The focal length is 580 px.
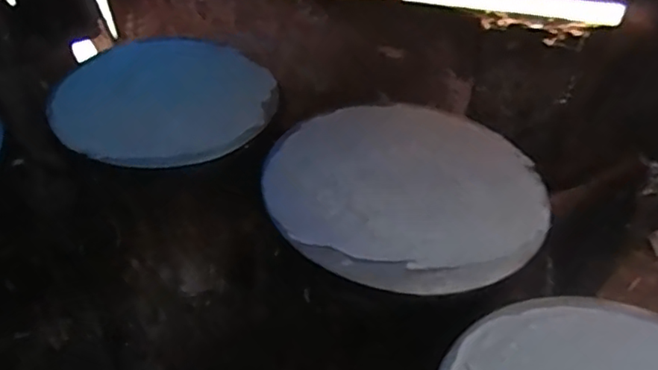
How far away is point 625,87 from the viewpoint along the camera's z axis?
100.3cm

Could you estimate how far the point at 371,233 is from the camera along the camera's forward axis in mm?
725

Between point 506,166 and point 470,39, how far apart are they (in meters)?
0.35

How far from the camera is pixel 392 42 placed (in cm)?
115.8

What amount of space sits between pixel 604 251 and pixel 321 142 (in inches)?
20.56

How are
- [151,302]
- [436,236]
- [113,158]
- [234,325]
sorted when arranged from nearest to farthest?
[436,236] → [113,158] → [151,302] → [234,325]

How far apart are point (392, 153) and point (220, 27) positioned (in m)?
0.62

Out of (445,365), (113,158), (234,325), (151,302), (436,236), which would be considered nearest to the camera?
(445,365)

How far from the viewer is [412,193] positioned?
0.80 m

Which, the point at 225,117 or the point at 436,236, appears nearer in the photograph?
the point at 436,236

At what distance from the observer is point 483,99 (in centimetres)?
116.3

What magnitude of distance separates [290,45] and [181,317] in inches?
23.58

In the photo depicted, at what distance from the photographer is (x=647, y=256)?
844mm

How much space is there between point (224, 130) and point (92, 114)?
209mm

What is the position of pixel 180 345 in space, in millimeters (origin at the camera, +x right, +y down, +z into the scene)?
(-311, 335, 1167)

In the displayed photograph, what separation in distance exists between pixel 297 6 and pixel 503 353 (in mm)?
794

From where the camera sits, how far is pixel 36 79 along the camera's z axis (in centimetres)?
110.2

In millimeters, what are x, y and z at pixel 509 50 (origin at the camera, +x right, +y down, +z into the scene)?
(314, -238, 1092)

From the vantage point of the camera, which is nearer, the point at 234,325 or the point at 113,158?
the point at 113,158

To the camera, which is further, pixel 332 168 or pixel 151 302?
pixel 151 302

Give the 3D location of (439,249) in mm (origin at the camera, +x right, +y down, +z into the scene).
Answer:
(130, 79, 725)

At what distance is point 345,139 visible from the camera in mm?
879

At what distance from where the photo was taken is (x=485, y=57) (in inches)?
44.09
